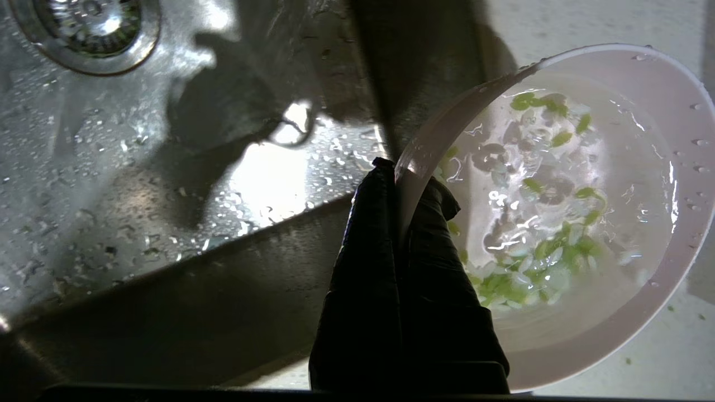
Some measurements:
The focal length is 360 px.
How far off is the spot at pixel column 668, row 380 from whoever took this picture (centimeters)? 44.4
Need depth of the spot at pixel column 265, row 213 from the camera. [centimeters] 42.6
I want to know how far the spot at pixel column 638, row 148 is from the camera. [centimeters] 16.2
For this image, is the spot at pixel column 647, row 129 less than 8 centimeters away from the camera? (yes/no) No
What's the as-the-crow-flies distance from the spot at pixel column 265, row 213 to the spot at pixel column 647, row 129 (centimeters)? 35.9
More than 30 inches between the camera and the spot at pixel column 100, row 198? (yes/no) No
